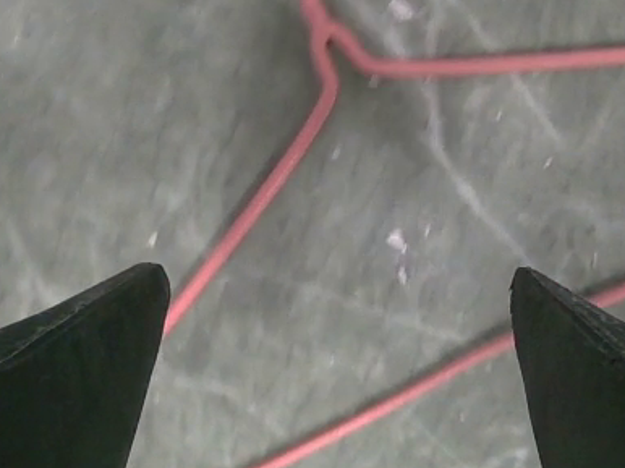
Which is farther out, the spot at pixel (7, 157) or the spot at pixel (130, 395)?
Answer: The spot at pixel (7, 157)
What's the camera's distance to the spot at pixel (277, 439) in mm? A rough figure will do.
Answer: 226 millimetres
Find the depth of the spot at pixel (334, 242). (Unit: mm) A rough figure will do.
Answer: 191 millimetres
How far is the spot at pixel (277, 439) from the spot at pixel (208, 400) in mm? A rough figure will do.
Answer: 29 millimetres
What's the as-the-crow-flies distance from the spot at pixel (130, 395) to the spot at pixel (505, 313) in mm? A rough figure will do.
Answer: 123 millimetres
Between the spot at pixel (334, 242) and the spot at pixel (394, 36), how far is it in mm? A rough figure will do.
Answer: 62 millimetres
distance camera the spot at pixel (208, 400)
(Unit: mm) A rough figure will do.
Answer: 216 millimetres
